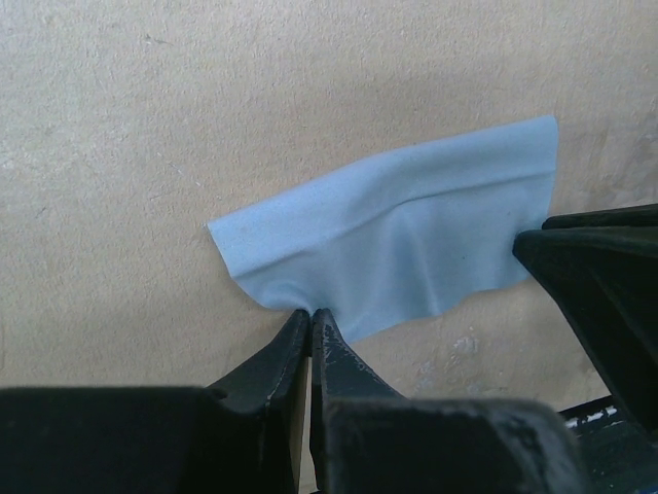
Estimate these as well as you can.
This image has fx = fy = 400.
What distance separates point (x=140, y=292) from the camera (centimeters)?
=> The scene depth at point (x=140, y=292) is 13.7 centimeters.
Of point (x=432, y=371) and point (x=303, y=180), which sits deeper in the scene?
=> Between point (x=432, y=371) and point (x=303, y=180), the greater distance from the camera belongs to point (x=432, y=371).
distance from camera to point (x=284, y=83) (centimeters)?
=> The z-distance from the camera to point (x=284, y=83) is 13.3 centimeters.
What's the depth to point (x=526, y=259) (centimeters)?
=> The photo places point (x=526, y=259) at a depth of 16.1 centimeters.
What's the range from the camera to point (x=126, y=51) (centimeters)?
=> The camera is separated from point (x=126, y=51) by 12.0 centimeters.
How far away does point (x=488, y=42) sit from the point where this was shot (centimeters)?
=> From where the picture was taken, point (x=488, y=42) is about 14.7 centimeters away.
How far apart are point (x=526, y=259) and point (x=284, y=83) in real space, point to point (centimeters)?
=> Point (x=284, y=83) lies at a distance from point (x=526, y=259) of about 11.5 centimeters.
